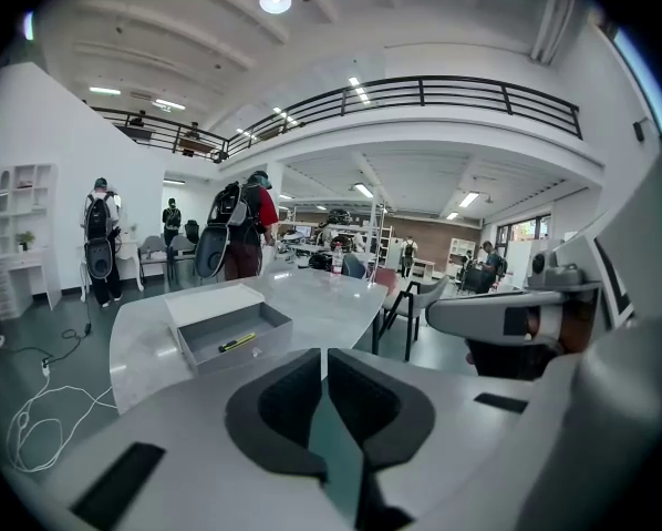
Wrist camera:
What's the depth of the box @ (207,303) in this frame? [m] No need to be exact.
around 0.37 m
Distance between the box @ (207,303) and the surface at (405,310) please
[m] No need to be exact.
around 1.40 m
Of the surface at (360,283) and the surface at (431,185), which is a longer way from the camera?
the surface at (431,185)
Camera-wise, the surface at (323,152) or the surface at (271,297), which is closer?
the surface at (271,297)
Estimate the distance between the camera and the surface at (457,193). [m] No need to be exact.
around 3.39 m
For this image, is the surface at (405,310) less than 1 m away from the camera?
no
